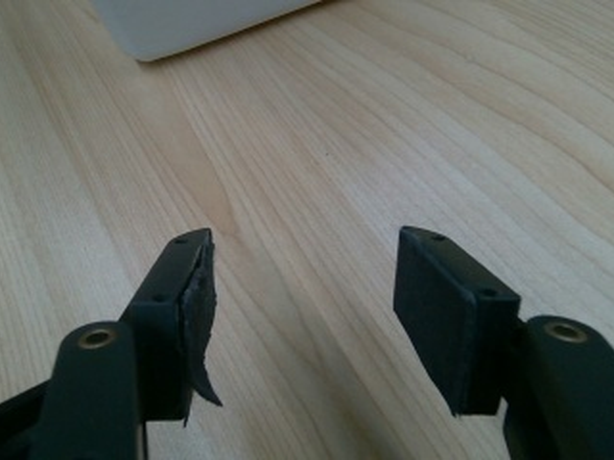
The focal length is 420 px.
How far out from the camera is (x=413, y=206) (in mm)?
141

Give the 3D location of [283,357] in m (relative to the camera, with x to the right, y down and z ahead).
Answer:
(-0.007, 0.038, 0.124)

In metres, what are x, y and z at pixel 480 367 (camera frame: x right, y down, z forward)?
(0.029, 0.023, 0.074)

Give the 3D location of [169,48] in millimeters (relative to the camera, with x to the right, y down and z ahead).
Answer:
(-57, -76, 170)

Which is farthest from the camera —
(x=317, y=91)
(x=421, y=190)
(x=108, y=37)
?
(x=108, y=37)

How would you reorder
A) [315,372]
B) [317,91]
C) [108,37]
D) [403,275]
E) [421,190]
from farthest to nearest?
1. [108,37]
2. [317,91]
3. [421,190]
4. [315,372]
5. [403,275]

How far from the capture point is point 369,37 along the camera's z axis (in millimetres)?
174

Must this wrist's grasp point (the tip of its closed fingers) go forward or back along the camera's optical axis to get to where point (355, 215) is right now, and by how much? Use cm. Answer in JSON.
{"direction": "forward", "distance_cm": 2.8}

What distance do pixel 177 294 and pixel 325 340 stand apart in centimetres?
6.6

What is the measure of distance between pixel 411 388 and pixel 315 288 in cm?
3.9

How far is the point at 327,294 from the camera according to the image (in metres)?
0.131

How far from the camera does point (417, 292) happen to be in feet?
0.297

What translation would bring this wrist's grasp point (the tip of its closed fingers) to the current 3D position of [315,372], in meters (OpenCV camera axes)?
(0.003, 0.035, 0.008)

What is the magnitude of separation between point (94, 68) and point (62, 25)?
0.132 feet

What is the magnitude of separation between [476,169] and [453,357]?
0.284 feet

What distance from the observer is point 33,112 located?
0.175 metres

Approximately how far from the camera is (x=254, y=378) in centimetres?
12.2

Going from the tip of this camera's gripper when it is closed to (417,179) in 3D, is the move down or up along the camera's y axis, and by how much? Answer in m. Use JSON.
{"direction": "up", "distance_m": 0.024}

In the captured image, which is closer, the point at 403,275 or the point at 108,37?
the point at 403,275

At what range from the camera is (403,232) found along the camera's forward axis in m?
0.097

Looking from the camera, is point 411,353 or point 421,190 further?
point 421,190

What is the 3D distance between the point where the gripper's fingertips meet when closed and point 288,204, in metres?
0.036

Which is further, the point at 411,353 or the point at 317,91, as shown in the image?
the point at 317,91

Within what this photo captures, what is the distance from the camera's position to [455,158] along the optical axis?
0.147 meters

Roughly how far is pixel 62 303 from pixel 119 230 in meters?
0.031

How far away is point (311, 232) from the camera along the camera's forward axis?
0.140m

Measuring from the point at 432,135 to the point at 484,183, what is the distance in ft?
0.081
